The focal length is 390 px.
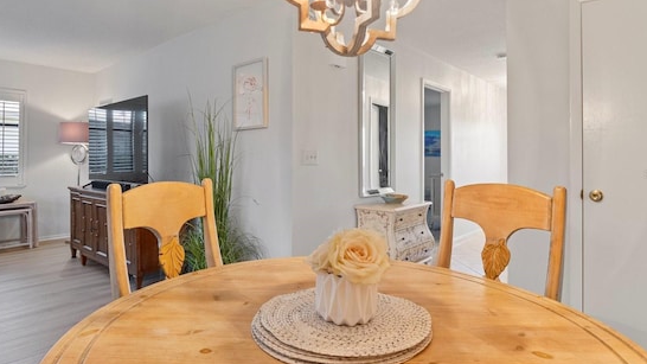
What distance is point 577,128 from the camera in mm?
2126

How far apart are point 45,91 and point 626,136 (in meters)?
6.08

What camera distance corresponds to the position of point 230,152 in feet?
10.6

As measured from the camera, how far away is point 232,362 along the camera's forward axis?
66 centimetres

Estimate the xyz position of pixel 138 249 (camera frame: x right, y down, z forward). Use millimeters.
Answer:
(-1537, 559, 3215)

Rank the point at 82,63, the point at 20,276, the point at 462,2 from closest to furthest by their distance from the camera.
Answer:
the point at 462,2 → the point at 20,276 → the point at 82,63

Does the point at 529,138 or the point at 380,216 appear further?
the point at 380,216

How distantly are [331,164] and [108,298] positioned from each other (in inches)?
79.9

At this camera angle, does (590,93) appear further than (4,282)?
No

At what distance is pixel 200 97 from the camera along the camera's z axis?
355 centimetres

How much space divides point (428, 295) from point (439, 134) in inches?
166

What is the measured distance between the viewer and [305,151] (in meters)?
2.89

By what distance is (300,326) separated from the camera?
2.52 ft

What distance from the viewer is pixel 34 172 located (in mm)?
5003

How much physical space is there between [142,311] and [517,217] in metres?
1.13

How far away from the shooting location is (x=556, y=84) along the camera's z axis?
2.20 m

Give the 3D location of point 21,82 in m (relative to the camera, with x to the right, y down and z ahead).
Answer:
(-3.84, -1.26, 4.84)

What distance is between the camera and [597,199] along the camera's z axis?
2.08 m

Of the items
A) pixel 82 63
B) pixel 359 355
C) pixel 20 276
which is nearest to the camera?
pixel 359 355

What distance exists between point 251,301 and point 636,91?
6.96 feet

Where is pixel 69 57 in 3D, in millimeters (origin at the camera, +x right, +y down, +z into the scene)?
(-3026, -1480, 4546)

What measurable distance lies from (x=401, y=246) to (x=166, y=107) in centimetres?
268
